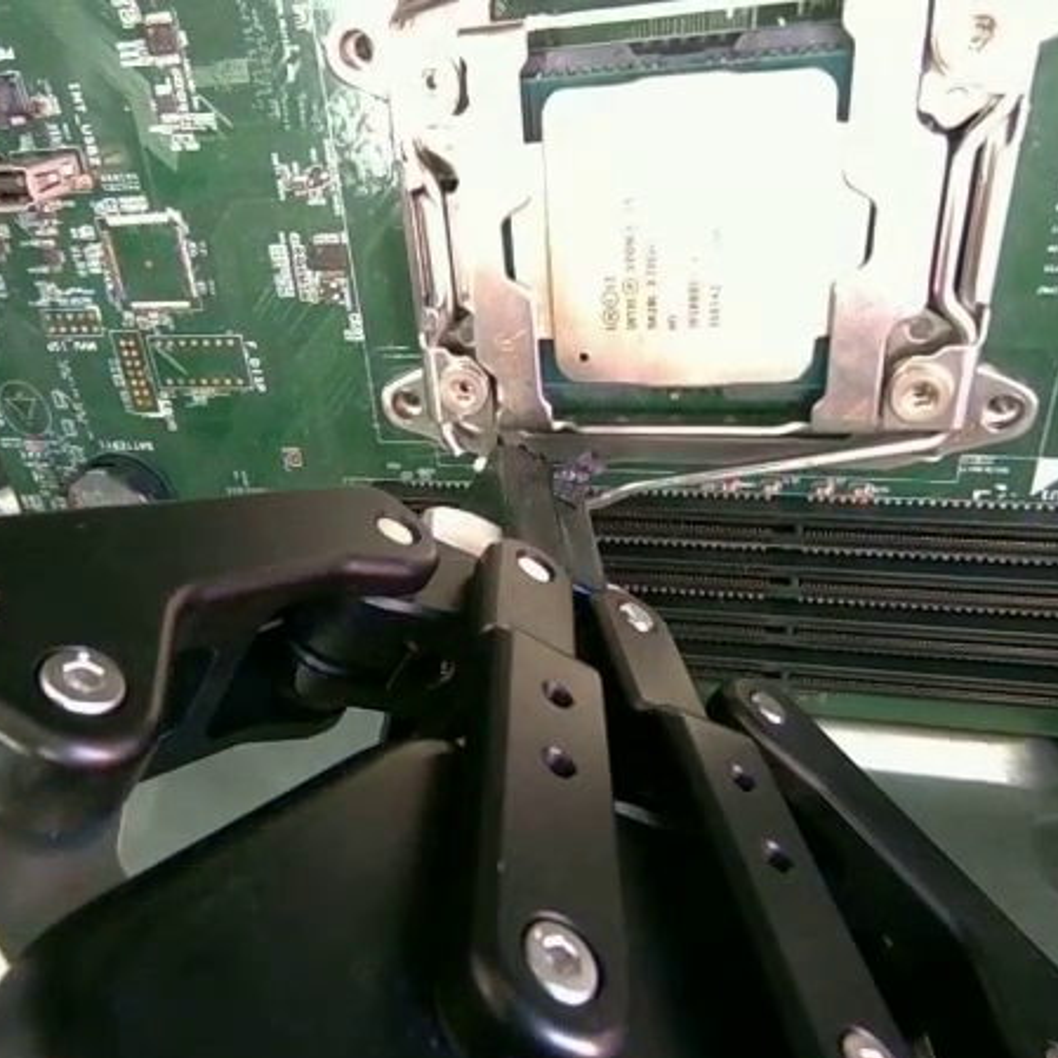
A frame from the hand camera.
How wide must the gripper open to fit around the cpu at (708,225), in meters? 0.038 meters
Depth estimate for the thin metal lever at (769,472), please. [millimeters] 151 millimeters
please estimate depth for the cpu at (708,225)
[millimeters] 129 millimeters
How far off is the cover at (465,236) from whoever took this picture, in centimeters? 14.0 centimeters
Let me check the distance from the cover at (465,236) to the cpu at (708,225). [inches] 1.4 inches
